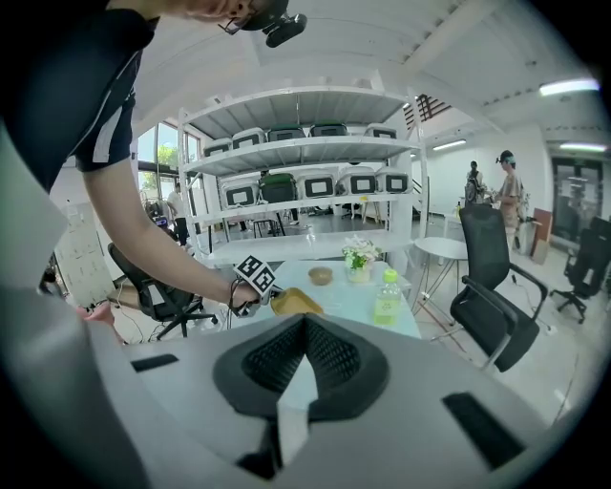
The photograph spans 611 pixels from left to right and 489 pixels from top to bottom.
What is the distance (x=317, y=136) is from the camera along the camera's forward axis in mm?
962

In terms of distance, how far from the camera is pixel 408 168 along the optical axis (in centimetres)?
123.8

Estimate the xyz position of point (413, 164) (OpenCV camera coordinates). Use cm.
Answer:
(420.2, -298.6, 435.0)

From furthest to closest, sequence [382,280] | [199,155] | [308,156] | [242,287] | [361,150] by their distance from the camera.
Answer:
[199,155] → [308,156] → [361,150] → [382,280] → [242,287]

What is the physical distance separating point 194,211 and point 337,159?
598.5 centimetres

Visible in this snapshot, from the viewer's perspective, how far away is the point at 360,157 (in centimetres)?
129.9

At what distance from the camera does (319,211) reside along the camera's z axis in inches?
239.95

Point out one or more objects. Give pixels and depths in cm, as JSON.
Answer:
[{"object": "container", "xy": [294, 304], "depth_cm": 47.0}]

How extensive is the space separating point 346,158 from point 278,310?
1495 mm

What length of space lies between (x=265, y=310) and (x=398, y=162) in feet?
5.625

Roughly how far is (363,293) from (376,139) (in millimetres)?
1017

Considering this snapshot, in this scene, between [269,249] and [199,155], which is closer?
[269,249]

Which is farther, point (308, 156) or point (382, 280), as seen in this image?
point (308, 156)

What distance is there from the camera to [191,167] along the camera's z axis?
0.851 meters

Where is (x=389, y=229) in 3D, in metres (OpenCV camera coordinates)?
(1.033, -0.153, 1.588)

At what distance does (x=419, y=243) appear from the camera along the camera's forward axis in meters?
0.944

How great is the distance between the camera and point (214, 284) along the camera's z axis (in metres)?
0.304

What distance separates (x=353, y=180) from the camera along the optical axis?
1.071 meters
